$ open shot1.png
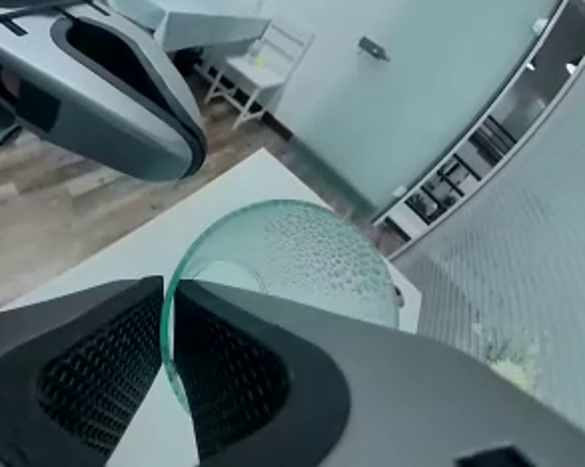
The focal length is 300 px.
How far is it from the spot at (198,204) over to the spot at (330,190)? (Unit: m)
1.93 m
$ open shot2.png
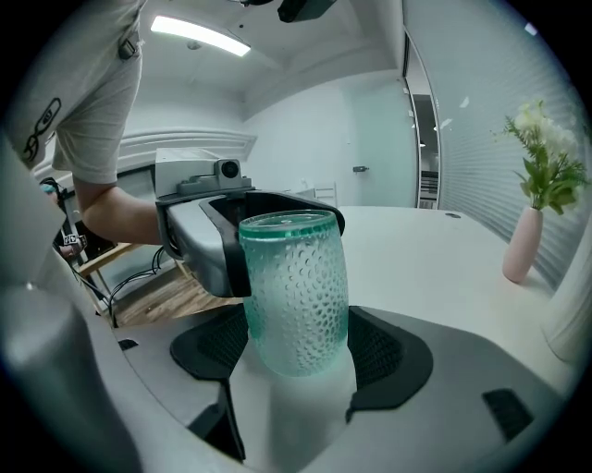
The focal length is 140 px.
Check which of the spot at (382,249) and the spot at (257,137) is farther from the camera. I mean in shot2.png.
The spot at (257,137)
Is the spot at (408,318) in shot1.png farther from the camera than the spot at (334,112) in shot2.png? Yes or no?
No
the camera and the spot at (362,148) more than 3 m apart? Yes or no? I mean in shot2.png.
No
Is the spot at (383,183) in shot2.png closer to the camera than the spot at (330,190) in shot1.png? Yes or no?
Yes
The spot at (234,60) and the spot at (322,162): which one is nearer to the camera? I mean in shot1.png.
The spot at (234,60)
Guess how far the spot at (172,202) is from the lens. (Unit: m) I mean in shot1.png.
1.47 m
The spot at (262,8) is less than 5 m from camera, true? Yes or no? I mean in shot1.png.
Yes
